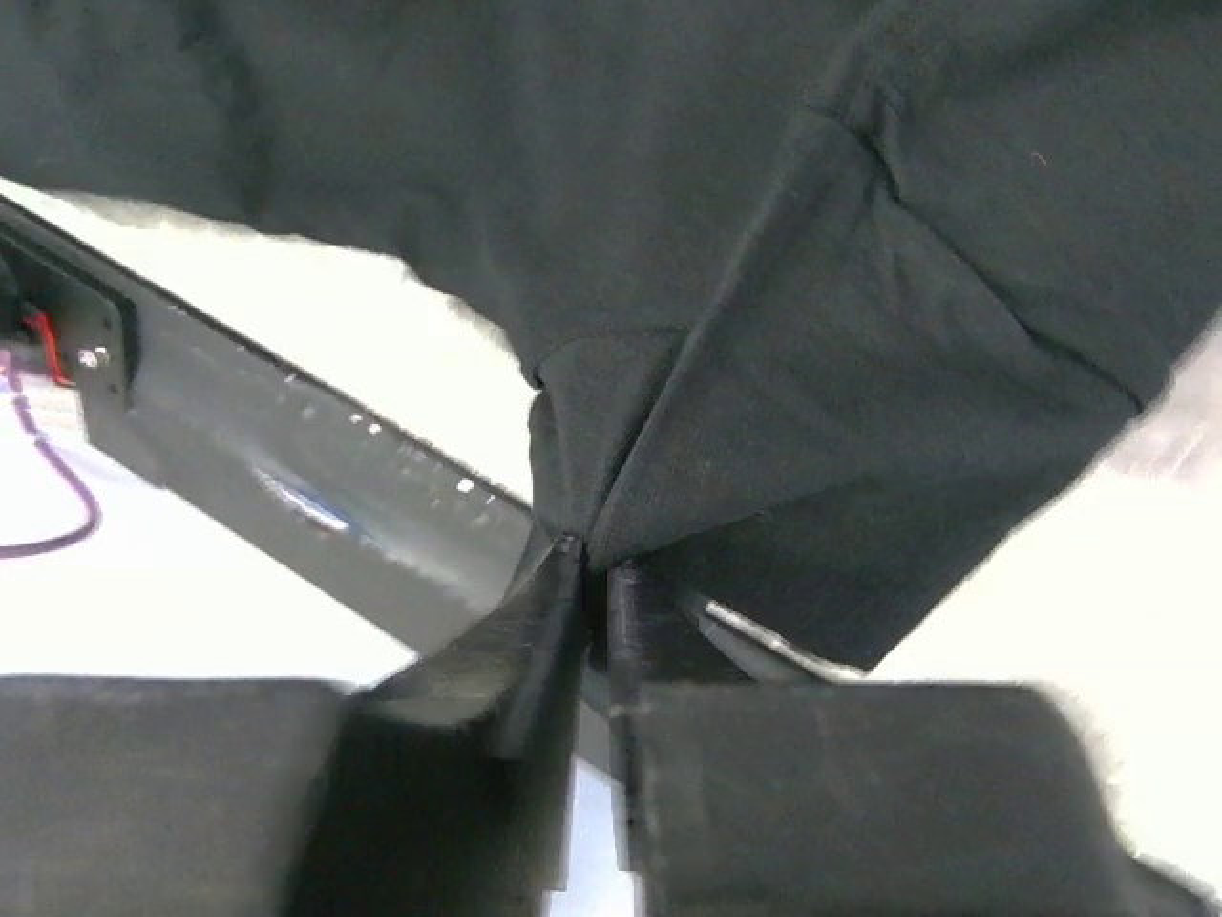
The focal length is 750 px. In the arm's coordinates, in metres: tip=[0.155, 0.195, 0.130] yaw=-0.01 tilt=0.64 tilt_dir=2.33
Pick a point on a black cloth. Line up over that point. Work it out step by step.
Black cloth: pixel (837, 272)
Where the gripper would land: (698, 452)
Error right in the image ≈ 0.018 m
Error up in the image ≈ 0.037 m
Image right, in the arm's axes = (cos(yaw), sin(yaw)) = (cos(-0.01), sin(-0.01)) = (1.000, -0.010)
Image up, in the arm's axes = (-sin(yaw), cos(yaw)) = (0.010, 1.000)
Move = error right · image right + error up · image up = 0.018 · (1.000, -0.010) + 0.037 · (0.010, 1.000) = (0.018, 0.037) m
New position = tip + move = (0.155, 0.195) + (0.018, 0.037) = (0.173, 0.232) m
Length of the move = √(0.018² + 0.037²) = 0.041 m
Lined up already (within 0.02 m)? 0.041 ≥ 0.02, so no
